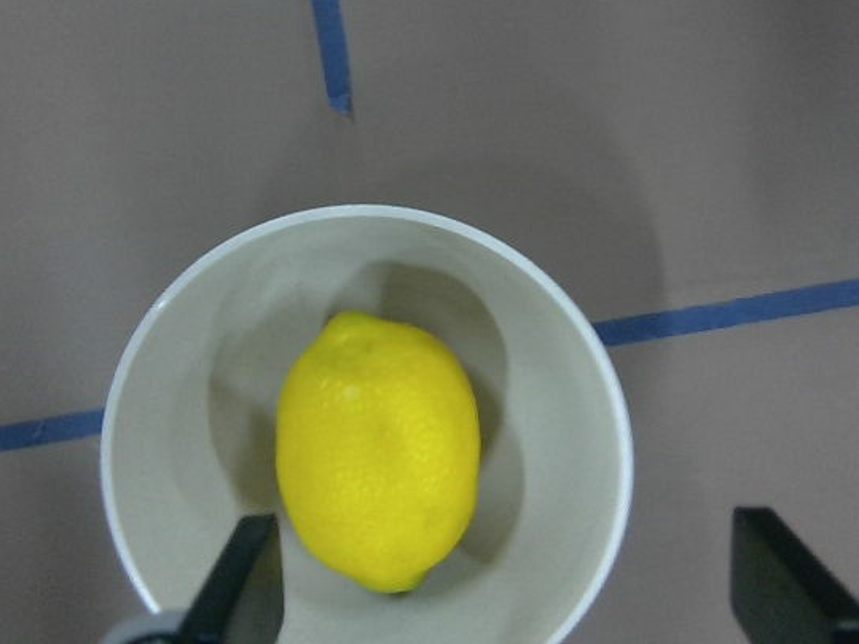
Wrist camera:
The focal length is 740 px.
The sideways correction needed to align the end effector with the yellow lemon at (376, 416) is 3cm left.
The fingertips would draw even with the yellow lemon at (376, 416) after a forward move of 7cm.
